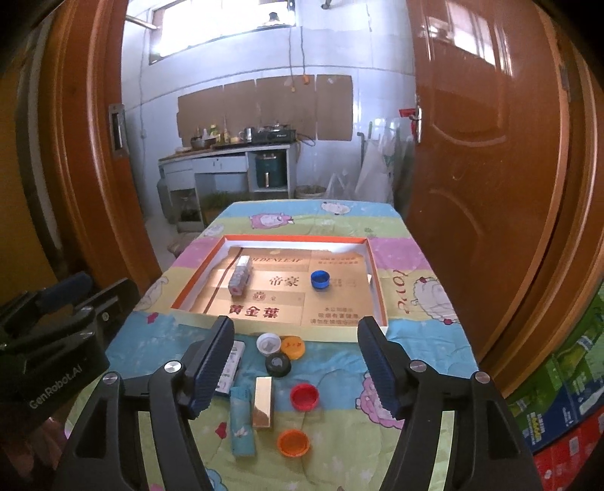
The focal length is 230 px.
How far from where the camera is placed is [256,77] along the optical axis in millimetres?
1692

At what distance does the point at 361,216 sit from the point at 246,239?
328 mm

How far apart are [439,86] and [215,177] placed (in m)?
1.973

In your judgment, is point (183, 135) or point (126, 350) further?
point (183, 135)

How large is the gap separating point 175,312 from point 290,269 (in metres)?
0.207

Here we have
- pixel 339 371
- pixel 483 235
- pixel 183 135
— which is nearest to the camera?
pixel 339 371

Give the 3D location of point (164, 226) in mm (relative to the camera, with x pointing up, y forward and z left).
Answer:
(357, 2271, 1473)

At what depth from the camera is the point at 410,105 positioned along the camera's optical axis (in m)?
1.665

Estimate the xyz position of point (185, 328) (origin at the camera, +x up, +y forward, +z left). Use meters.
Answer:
(-0.103, 0.305, 0.165)

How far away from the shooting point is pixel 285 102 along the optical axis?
181.2 centimetres

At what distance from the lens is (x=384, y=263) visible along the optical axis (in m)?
0.429

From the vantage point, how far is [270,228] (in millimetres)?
578

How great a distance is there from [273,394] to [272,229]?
415 millimetres

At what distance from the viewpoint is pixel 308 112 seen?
184.3 centimetres

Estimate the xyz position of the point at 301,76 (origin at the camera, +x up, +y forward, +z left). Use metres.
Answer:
(1.667, 1.661, -0.029)

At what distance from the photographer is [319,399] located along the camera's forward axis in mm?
219

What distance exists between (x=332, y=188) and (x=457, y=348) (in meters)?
1.284

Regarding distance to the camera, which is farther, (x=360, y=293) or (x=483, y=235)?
(x=483, y=235)

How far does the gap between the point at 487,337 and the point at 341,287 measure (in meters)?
0.501

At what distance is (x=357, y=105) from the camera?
1.752 m

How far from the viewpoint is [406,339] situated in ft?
0.908

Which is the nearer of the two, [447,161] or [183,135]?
[447,161]

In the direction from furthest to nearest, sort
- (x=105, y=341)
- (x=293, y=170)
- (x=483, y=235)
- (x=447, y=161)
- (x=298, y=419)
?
(x=293, y=170) → (x=447, y=161) → (x=483, y=235) → (x=105, y=341) → (x=298, y=419)
